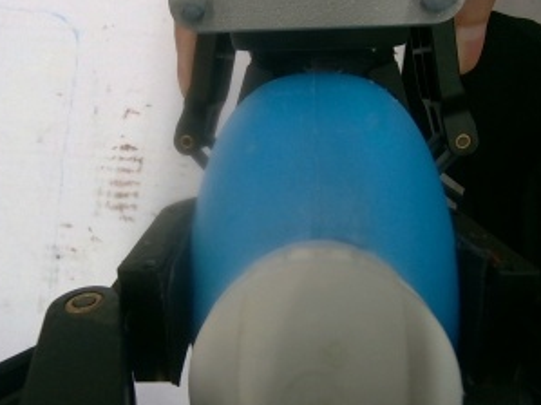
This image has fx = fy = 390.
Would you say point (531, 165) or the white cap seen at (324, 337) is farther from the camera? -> point (531, 165)
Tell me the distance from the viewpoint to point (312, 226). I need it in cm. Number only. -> 6.0
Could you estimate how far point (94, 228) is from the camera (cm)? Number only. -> 37.1
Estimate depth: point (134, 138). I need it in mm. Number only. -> 366
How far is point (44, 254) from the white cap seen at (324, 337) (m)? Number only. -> 0.394
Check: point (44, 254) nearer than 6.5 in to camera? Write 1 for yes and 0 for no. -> 0
